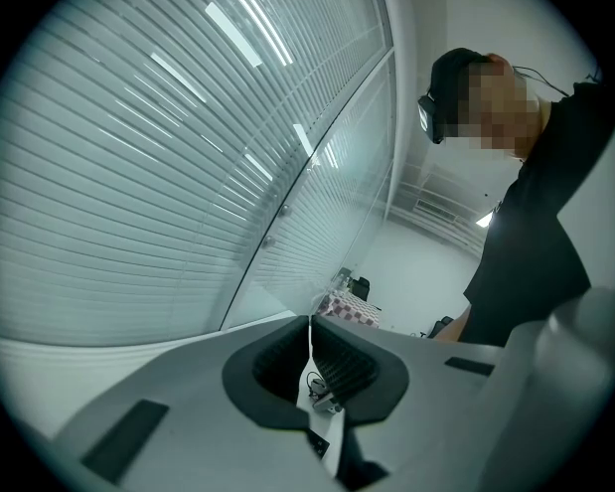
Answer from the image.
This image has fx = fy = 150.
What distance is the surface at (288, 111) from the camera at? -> 32.3 centimetres
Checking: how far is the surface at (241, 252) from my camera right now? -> 43.0 centimetres
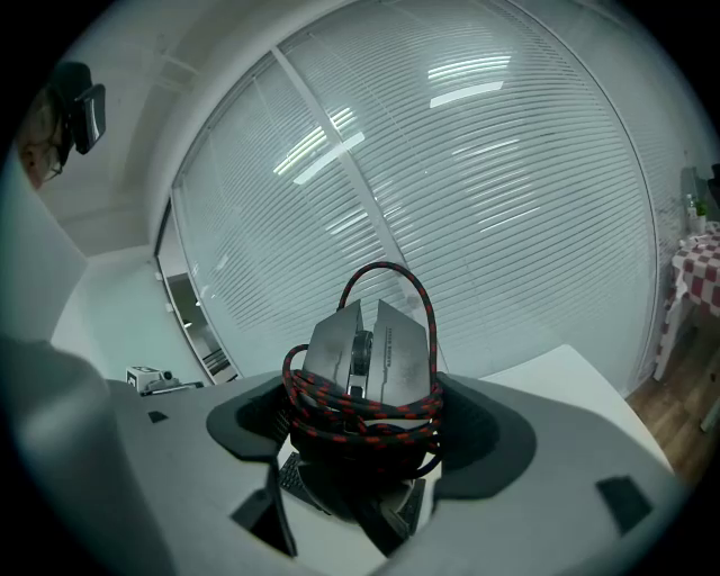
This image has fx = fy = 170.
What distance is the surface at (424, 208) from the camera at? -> 44.7 centimetres
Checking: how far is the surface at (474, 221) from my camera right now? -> 41.7 centimetres
